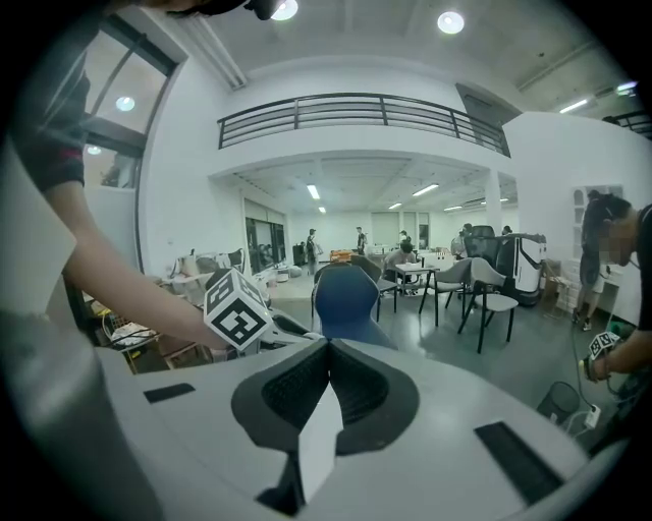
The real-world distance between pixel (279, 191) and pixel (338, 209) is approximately 2.64 m.
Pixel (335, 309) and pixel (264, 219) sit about 5.23 m from each other.
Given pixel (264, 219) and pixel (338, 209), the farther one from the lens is pixel (338, 209).
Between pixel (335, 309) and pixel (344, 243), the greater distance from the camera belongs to pixel (344, 243).
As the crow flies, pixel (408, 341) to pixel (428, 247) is 6.64 m.
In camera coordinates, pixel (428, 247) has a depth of 6.60 m.
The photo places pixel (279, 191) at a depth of 4.58 m.
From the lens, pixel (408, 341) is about 1.47 m away.
